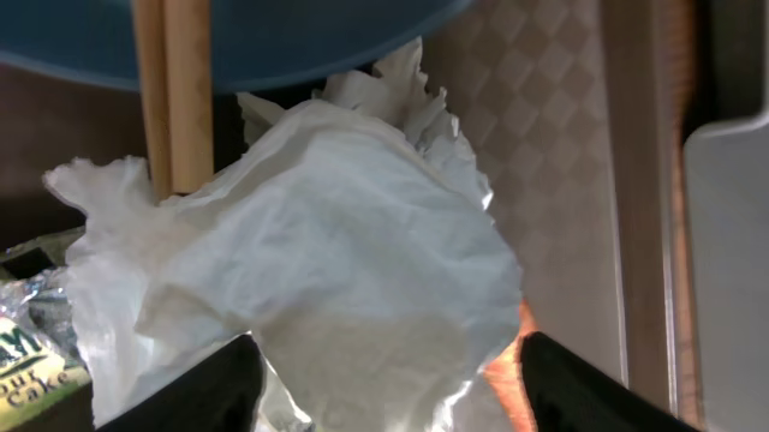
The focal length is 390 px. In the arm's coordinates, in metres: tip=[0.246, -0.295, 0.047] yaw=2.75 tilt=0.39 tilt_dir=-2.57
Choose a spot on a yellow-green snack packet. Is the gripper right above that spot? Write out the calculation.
Yellow-green snack packet: at (41, 377)
Where the gripper would land: (383, 354)
Gap right in the image ≈ -0.102 m
Gap up in the image ≈ -0.025 m
Image right, in the arm's axes = (cos(yaw), sin(yaw)) = (cos(2.75), sin(2.75)) = (-0.924, 0.382)
Image up, in the arm's axes = (-sin(yaw), cos(yaw)) = (-0.382, -0.924)
Move = gap right × image right + gap up × image up = -0.102 × (-0.924, 0.382) + (-0.025) × (-0.382, -0.924) = (0.104, -0.016) m
New position = tip + move = (0.246, -0.295) + (0.104, -0.016) = (0.350, -0.311) m
Length of the move = √(0.104² + (-0.016)²) = 0.105 m
Lined up (within 0.02 m)? 0.105 ≥ 0.02, so no
